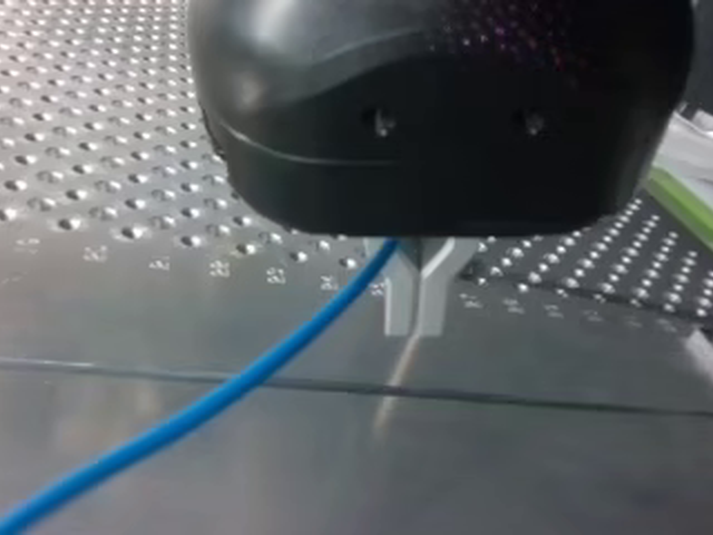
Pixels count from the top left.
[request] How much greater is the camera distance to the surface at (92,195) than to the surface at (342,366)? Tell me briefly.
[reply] By about 0.039 m.
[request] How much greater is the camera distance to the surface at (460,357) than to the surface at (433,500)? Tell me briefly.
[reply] By about 0.057 m.
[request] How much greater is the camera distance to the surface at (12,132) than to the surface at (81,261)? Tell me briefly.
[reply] By about 0.054 m.
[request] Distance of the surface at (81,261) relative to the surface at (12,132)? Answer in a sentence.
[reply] I get 0.088 m.
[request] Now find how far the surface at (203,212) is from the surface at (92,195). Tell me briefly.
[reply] ~0.040 m
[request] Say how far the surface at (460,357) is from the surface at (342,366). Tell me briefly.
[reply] Around 0.047 m.
